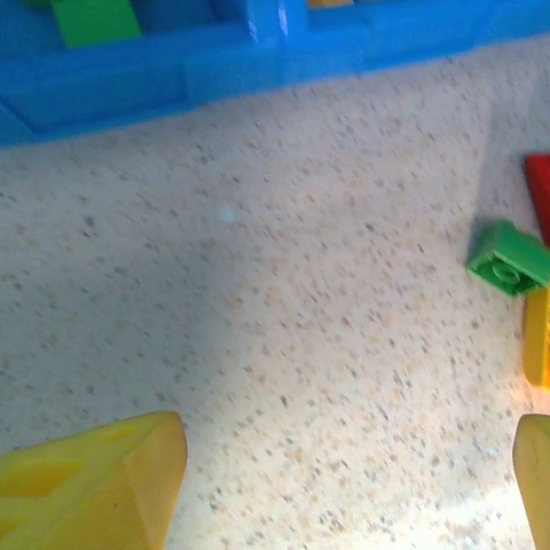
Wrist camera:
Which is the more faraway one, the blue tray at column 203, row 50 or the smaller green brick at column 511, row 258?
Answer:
The smaller green brick, it's more distant.
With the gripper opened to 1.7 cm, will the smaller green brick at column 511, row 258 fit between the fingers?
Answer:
nope
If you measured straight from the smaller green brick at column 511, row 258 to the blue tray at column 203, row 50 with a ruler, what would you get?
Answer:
Best guess: 163 mm.
